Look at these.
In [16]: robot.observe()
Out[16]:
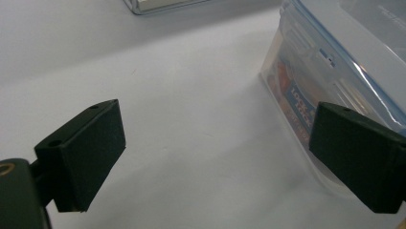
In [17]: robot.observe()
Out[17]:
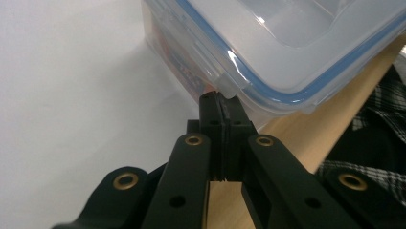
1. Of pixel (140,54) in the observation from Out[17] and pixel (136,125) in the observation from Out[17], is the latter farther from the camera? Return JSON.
{"value": false}
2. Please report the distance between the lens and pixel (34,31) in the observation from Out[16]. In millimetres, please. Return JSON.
{"value_mm": 184}
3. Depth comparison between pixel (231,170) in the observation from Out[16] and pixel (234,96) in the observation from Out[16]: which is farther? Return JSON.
{"value": "pixel (234,96) in the observation from Out[16]"}
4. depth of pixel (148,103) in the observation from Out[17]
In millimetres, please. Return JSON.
{"value_mm": 143}
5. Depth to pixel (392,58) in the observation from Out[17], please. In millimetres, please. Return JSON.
{"value_mm": 235}
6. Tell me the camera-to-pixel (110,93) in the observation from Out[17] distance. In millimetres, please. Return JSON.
{"value_mm": 141}
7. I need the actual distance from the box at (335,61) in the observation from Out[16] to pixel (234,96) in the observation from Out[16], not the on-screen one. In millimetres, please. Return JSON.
{"value_mm": 75}
